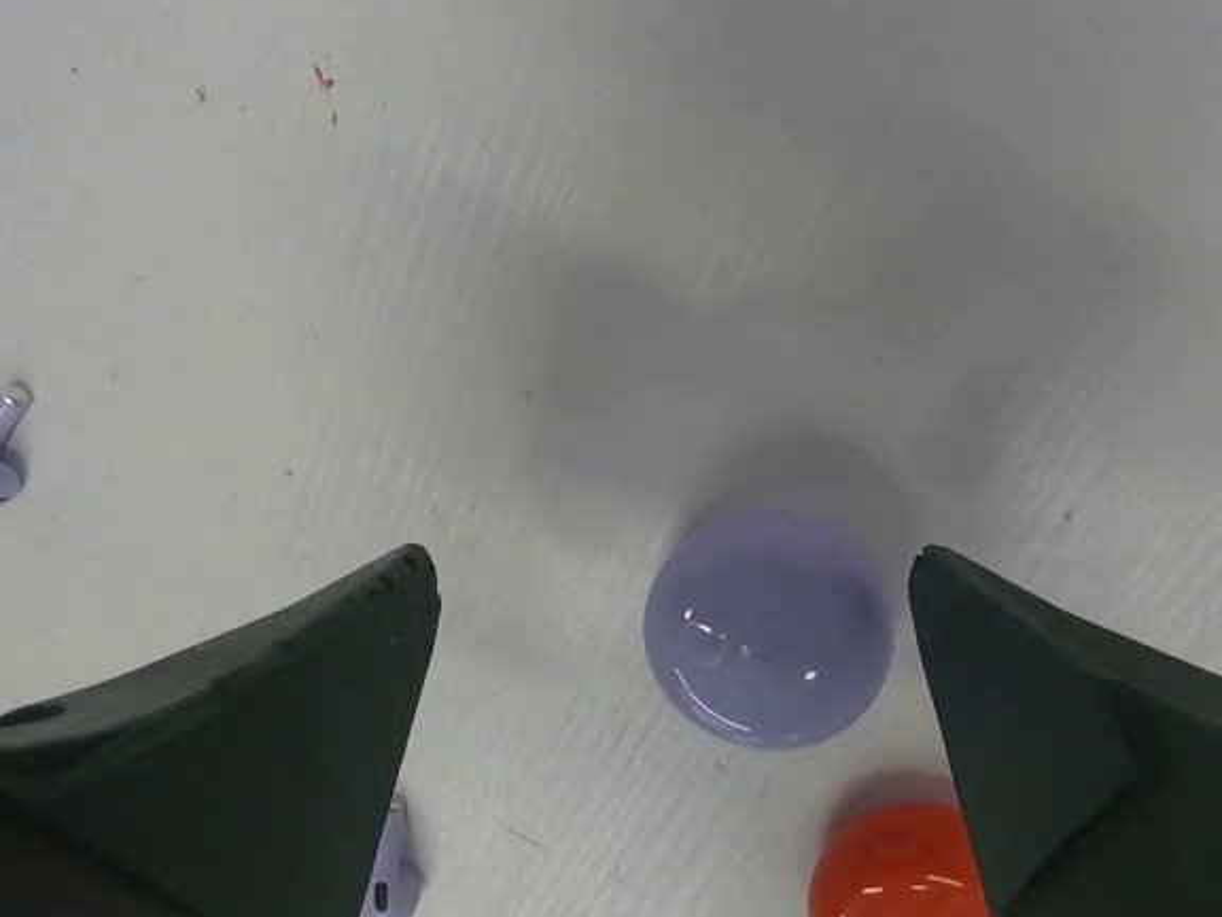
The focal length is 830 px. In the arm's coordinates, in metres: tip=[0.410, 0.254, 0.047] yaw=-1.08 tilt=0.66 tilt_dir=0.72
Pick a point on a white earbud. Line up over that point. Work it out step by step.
White earbud: pixel (393, 888)
Spot straight below the gripper: (694, 524)
Offset right in the picture ≈ -0.074 m
Offset up in the picture ≈ -0.096 m
Picture right, in the arm's axes = (cos(yaw), sin(yaw)) = (cos(-1.08), sin(-1.08)) = (0.471, -0.882)
Picture up, in the arm's axes = (-sin(yaw), cos(yaw)) = (0.882, 0.471)
Move = offset right × picture right + offset up × picture up = -0.074 × (0.471, -0.882) + (-0.096) × (0.882, 0.471) = (-0.120, 0.020) m
Target = tip + move = (0.410, 0.254) + (-0.120, 0.020) = (0.290, 0.274) m
Length of the move = √((-0.120)² + 0.020²) = 0.122 m
Lined up already (within 0.02 m)? 0.122 ≥ 0.02, so no
